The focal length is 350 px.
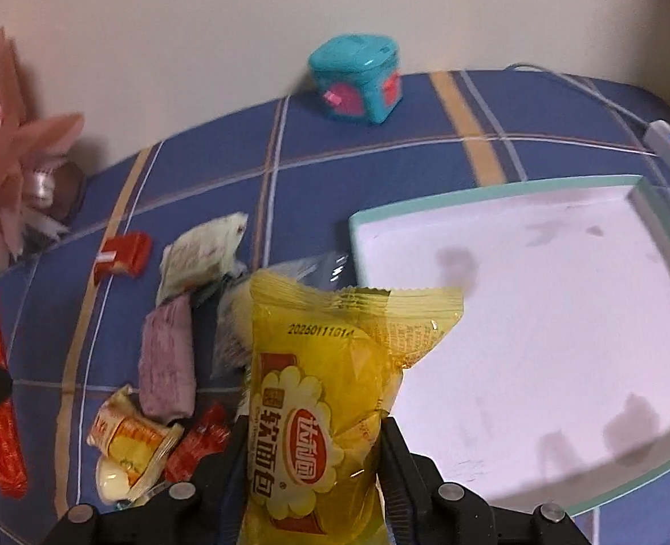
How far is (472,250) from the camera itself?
0.26 meters

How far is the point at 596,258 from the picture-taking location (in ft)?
0.76

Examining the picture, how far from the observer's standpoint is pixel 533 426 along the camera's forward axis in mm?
184

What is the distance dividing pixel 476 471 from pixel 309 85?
468 mm

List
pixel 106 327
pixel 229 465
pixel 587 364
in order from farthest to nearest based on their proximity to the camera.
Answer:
pixel 106 327, pixel 587 364, pixel 229 465

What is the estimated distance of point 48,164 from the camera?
33.9 centimetres

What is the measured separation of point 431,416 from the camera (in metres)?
0.20

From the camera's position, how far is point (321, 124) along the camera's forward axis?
0.38 meters

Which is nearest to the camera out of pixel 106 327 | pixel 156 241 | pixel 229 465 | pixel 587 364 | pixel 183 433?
pixel 229 465

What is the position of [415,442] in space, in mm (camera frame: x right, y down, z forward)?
(52, 104, 197)

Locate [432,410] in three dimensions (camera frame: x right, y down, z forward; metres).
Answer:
(0.064, 0.085, 0.205)

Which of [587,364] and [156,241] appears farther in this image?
[156,241]

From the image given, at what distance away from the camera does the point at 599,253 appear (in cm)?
23.3

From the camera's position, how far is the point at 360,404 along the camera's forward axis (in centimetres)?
9.0

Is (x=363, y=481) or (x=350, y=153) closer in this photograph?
(x=363, y=481)

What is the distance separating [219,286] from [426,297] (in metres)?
0.21

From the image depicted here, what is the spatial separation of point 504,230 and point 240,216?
21.7cm

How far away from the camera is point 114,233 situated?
38.4cm

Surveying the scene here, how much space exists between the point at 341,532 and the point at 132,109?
0.56 m

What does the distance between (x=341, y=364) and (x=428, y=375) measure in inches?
5.71

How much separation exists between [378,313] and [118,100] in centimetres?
52.2

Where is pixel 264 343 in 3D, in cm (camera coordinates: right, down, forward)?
(-2.0, 2.0, 9.9)

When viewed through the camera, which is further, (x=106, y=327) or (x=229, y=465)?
(x=106, y=327)
